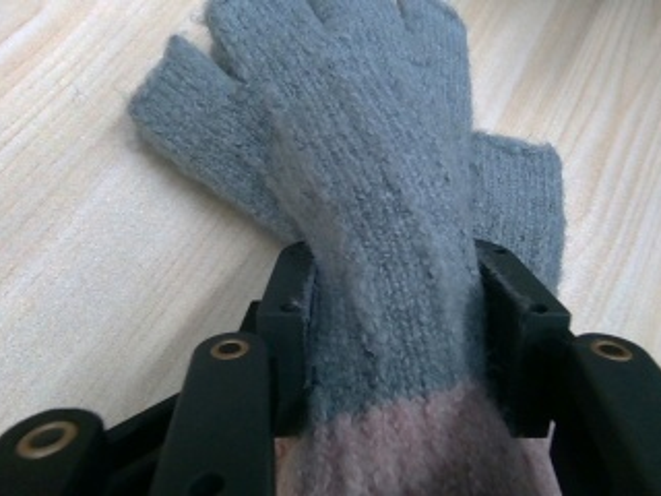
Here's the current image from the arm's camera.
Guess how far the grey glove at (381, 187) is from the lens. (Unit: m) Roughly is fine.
About 0.08m.
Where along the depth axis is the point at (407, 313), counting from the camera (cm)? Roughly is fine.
About 8cm.
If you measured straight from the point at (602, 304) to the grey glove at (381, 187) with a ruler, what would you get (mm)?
About 91mm.
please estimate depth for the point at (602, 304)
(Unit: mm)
About 130mm.
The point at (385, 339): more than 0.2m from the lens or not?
No.
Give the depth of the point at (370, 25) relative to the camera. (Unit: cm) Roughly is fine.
About 10cm.
